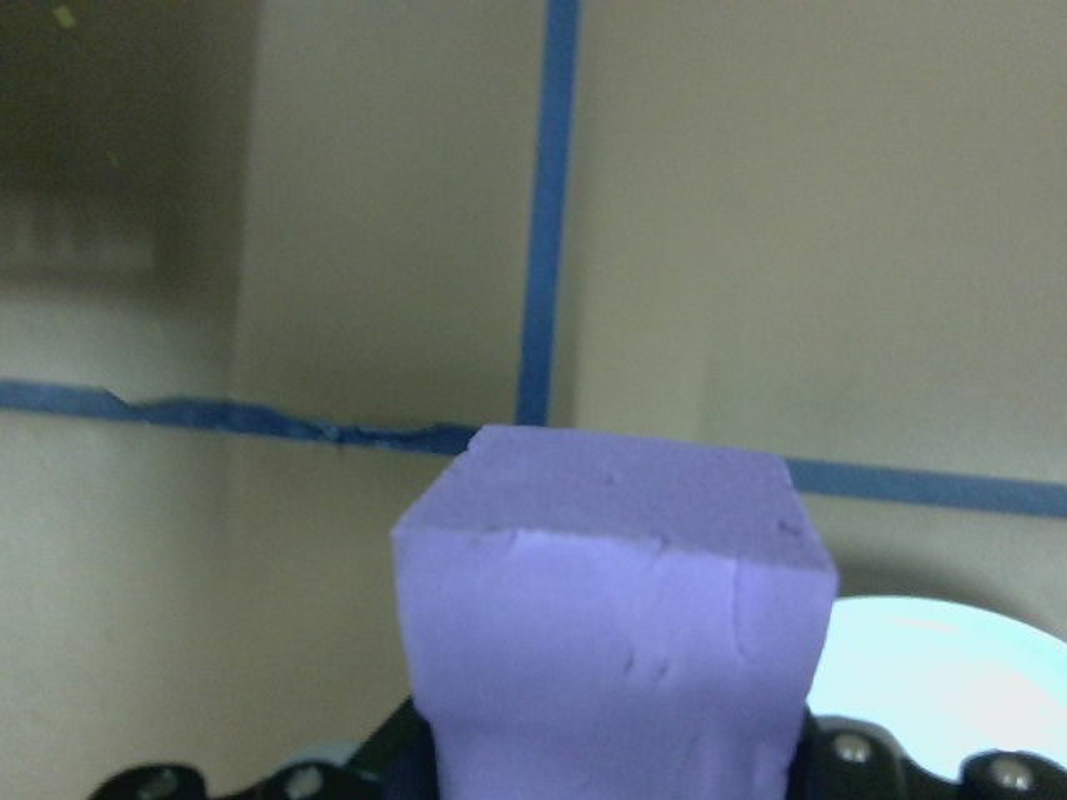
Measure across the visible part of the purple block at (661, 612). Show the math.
Actual span ≈ 6.2 cm
Opposite edges: (399, 612), (829, 612)
Apparent span = 829 - 399 = 430 px
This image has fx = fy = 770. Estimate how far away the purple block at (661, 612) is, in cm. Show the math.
Depth = focal length · actual span / apparent span = 770 · 6.2 / 430 = 11.1 cm
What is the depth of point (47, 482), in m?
0.253
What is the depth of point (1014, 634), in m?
0.213
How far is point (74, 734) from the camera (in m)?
0.258
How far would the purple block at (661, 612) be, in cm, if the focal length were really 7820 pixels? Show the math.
Depth = focal length · actual span / apparent span = 7820 · 6.2 / 430 = 112.8 cm
